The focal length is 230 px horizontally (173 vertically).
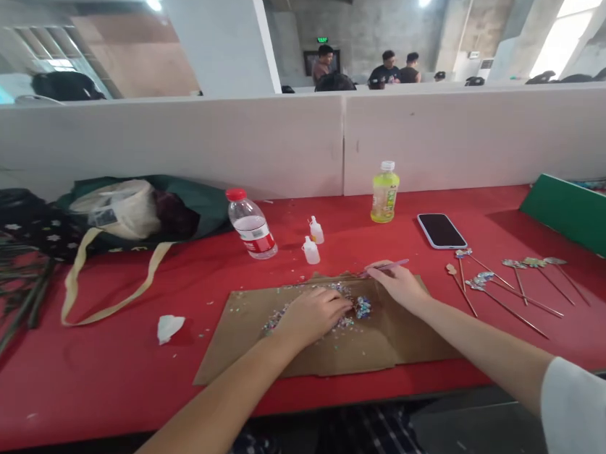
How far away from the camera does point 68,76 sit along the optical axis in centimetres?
100.1

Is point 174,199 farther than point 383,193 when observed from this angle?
Yes

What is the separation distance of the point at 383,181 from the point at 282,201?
40.0 centimetres

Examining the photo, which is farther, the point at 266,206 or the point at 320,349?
the point at 266,206

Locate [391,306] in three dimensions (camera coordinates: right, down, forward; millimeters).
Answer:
(158, 185, 397)

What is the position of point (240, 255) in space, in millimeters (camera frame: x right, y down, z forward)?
(-148, 91, 614)

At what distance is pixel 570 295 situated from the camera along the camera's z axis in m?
0.355

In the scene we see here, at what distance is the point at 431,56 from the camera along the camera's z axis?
456.7 centimetres

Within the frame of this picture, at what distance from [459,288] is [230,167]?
0.714m

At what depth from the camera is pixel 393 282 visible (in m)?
0.358

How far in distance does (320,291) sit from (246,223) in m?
0.231

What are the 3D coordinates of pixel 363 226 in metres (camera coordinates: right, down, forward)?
(0.174, -0.002, 0.635)

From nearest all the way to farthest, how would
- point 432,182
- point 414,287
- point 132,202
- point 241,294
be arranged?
point 414,287 < point 241,294 < point 132,202 < point 432,182

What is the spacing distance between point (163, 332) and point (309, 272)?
10.50 inches

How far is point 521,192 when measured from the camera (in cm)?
68.2

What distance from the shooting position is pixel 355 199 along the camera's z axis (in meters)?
0.780

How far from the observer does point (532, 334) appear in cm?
31.5

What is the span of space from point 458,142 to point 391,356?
0.820 m

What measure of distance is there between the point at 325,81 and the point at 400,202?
0.743 m

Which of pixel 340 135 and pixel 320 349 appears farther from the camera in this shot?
pixel 340 135

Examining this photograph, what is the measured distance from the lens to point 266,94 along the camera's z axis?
5.148ft

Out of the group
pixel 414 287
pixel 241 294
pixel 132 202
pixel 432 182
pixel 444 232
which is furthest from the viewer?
pixel 432 182

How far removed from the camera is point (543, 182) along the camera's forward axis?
507 mm
